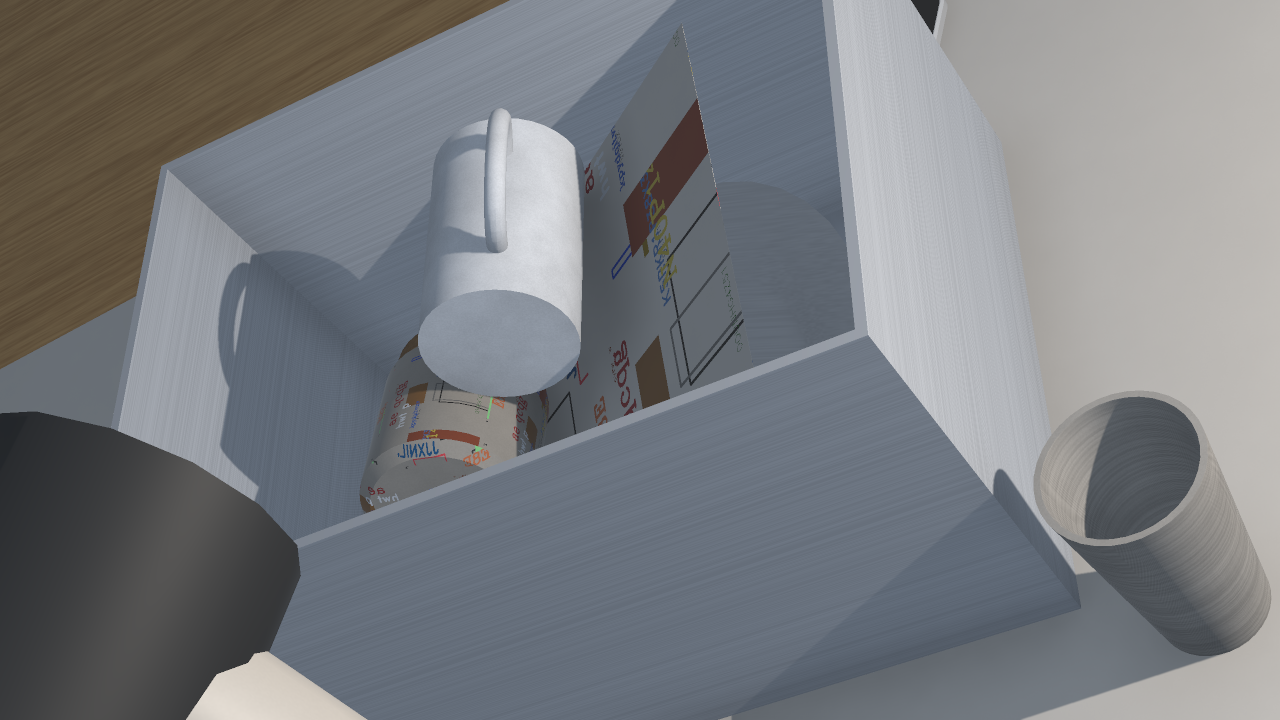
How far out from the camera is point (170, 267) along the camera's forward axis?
1.118m

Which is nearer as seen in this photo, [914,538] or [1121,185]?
[914,538]

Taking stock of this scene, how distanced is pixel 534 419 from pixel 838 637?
187 millimetres

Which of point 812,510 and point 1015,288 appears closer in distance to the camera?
point 812,510

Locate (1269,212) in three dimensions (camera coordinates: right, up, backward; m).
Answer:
(0.304, 0.071, -1.024)

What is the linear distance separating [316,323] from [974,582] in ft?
1.516

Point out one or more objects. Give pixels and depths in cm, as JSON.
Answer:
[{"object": "mug", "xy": [504, 258], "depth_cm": 97.6}]

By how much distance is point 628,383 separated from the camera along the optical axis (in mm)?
1003

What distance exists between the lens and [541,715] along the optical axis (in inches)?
40.11

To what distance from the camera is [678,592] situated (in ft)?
3.081

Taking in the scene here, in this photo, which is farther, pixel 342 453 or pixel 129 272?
pixel 129 272

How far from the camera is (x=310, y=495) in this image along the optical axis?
1.162 meters

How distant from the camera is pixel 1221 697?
0.891m

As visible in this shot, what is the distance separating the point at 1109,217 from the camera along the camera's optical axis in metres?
1.075

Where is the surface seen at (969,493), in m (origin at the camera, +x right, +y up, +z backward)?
(0.138, -0.056, -0.885)

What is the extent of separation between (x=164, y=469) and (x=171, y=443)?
62.1cm

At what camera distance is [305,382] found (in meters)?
1.197

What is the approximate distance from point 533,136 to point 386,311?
9.49 inches
